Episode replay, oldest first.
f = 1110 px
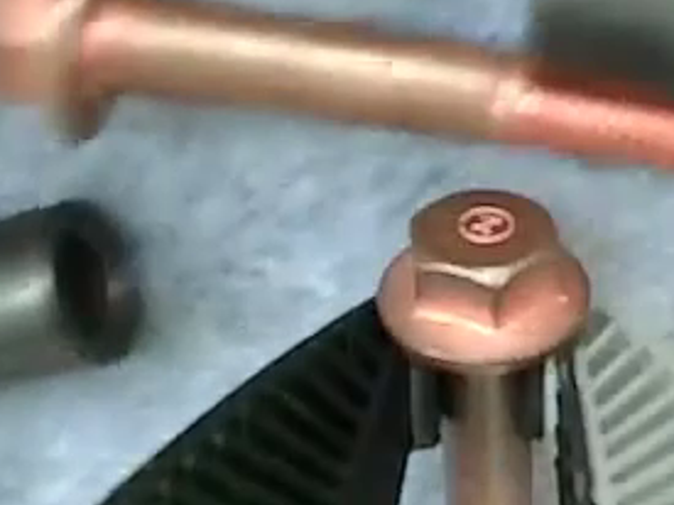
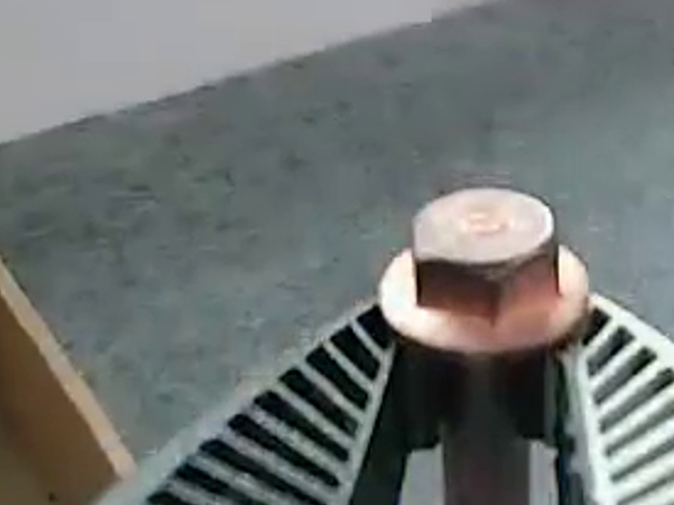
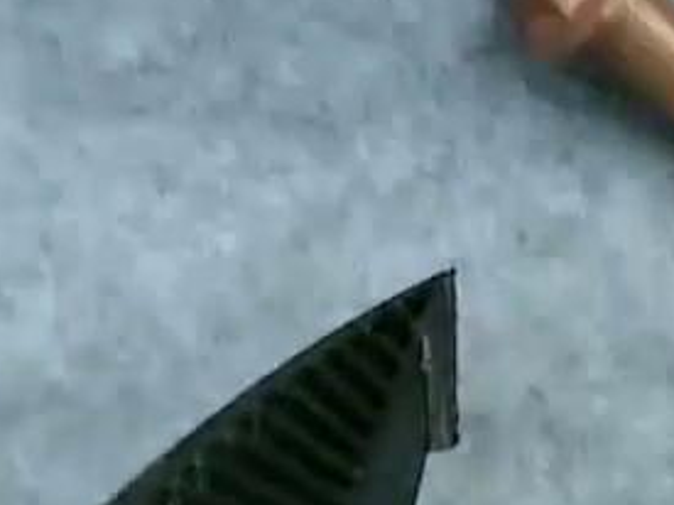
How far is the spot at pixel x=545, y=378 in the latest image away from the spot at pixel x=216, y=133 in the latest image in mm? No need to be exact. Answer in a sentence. The spot at pixel x=216, y=133 in the latest image lies at a distance from the spot at pixel x=545, y=378 in the latest image of about 50 millimetres.
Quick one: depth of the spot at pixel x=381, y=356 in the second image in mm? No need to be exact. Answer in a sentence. Seen from the camera, the spot at pixel x=381, y=356 in the second image lies at a depth of 114 millimetres.
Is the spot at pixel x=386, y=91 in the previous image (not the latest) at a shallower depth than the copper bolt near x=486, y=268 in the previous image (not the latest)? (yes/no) No.
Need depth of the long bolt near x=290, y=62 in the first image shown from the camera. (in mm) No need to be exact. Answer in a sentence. The distance between the camera and the long bolt near x=290, y=62 in the first image shown comes out to 98 millimetres.
